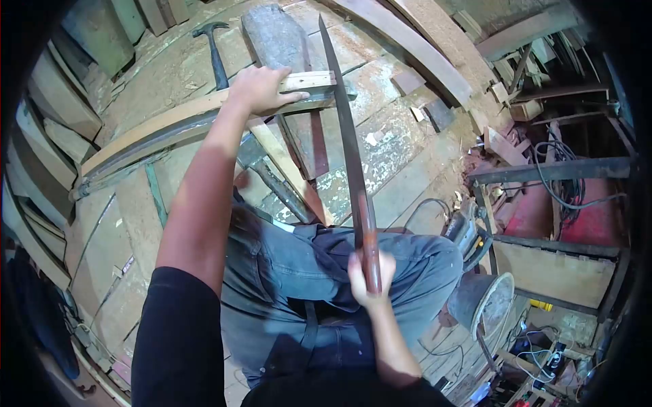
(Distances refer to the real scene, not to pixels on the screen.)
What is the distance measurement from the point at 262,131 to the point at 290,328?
43.8cm

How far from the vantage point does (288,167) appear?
1.627 feet

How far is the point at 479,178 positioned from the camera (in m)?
0.580

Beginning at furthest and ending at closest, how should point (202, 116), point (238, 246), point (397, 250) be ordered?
point (397, 250) → point (202, 116) → point (238, 246)

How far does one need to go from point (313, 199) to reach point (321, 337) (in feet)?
1.060

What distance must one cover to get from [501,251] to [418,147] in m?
0.555

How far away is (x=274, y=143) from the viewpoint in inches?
18.81

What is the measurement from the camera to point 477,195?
0.626m

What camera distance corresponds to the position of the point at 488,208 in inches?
24.05

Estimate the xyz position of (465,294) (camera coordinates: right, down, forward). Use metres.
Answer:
(0.506, 0.309, 0.570)

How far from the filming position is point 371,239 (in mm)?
292

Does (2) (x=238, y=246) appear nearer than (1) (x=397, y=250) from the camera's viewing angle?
Yes

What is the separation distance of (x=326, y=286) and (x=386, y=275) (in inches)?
6.78

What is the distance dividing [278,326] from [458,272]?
0.405 meters

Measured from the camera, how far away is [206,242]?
7.20 inches

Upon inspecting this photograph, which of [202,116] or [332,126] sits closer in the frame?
[202,116]

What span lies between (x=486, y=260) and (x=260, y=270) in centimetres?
86.5

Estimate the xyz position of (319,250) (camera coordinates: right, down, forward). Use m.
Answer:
(-0.007, 0.091, 0.440)

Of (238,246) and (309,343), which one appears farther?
(309,343)

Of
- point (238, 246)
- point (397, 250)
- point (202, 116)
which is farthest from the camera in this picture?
point (397, 250)

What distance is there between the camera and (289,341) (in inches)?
13.03

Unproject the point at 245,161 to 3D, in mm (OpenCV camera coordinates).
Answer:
(-185, -111, 465)

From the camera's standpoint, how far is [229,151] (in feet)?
0.786
